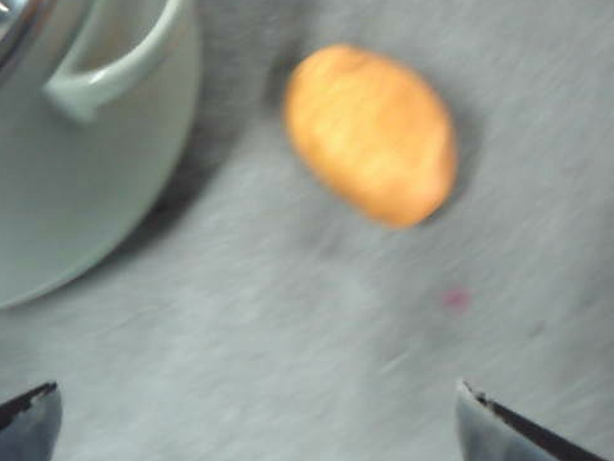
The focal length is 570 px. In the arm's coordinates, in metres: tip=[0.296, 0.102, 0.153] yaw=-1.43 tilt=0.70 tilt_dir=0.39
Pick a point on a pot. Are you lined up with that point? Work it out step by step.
Pot: at (15, 153)
Spot straight below the gripper: (326, 432)
Gap right in the image ≈ -0.097 m
Gap up in the image ≈ 0.087 m
Image right, in the arm's axes = (cos(yaw), sin(yaw)) = (cos(-1.43), sin(-1.43)) = (0.140, -0.990)
Image up, in the arm's axes = (-sin(yaw), cos(yaw)) = (0.990, 0.140)
Move = gap right · image right + gap up · image up = -0.097 · (0.140, -0.990) + 0.087 · (0.990, 0.140) = (0.073, 0.108) m
Target = tip + move = (0.296, 0.102) + (0.073, 0.108) = (0.369, 0.210) m
Distance to move = √(0.073² + 0.108²) = 0.130 m
Lined up (within 0.02 m)? 0.130 ≥ 0.02, so no
